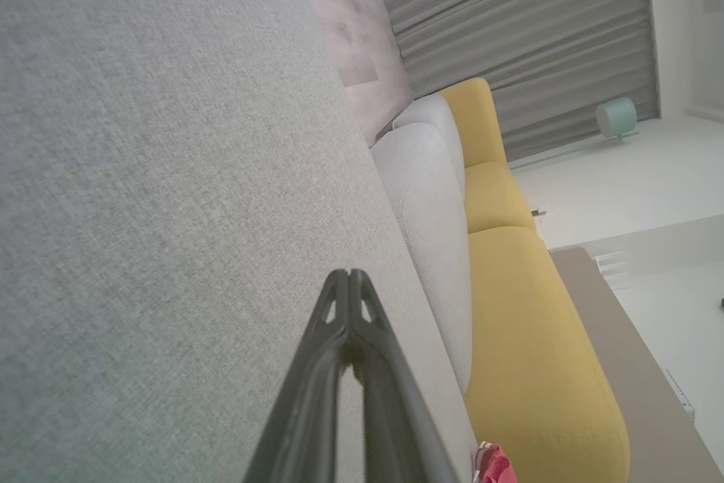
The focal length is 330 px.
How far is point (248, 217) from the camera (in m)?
0.173
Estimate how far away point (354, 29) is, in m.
1.911
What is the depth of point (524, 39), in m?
2.986
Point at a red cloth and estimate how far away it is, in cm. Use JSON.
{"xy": [492, 461], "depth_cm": 46.4}
